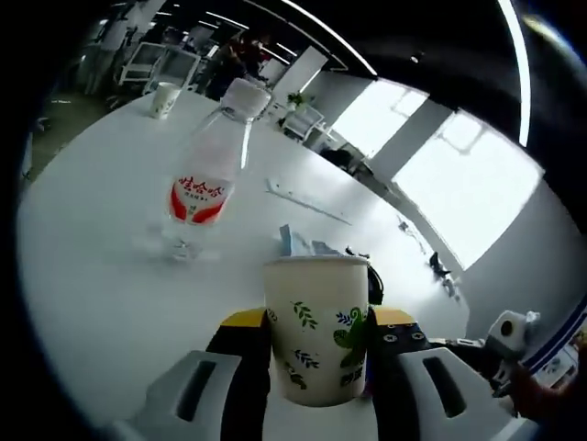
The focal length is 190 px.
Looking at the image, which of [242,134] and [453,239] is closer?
[242,134]

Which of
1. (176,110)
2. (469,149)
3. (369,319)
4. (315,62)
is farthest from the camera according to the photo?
(315,62)

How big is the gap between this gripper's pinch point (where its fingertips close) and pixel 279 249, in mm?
175

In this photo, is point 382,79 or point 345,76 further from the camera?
point 345,76

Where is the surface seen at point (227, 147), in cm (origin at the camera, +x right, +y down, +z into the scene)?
(-5.9, -5.4, 11.7)

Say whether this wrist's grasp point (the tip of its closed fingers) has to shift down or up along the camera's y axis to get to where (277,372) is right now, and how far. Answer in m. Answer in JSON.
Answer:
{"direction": "down", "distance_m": 0.035}

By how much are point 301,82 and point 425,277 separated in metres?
5.498

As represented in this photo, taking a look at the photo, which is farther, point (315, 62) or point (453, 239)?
point (315, 62)

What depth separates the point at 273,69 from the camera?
396.7 centimetres

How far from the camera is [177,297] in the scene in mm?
142

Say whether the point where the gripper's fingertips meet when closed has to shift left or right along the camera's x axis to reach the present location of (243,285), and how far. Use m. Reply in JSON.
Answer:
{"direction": "left", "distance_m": 0.077}

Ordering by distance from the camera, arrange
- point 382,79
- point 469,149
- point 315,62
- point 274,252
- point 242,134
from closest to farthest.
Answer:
point 242,134 < point 274,252 < point 469,149 < point 382,79 < point 315,62

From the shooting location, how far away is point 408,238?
3.535ft

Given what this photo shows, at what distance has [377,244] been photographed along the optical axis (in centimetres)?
60.8

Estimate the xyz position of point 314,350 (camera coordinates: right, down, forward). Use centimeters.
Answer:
(0.1, 5.9, 7.9)

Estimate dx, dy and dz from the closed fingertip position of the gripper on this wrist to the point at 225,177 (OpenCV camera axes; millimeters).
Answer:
(-62, -86, 5)

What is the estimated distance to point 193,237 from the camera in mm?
153

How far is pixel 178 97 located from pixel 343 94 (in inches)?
189.24

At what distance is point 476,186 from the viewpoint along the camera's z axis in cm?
179.2

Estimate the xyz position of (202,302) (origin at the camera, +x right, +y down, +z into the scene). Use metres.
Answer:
(-0.109, 0.075, 0.158)

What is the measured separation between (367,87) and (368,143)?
1.712m

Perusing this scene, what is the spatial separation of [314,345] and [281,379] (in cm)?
3.8

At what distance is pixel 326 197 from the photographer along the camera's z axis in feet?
1.981

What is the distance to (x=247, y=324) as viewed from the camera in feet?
0.281

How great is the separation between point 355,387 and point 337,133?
14.405 feet

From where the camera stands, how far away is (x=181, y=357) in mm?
105

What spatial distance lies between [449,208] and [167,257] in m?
2.716
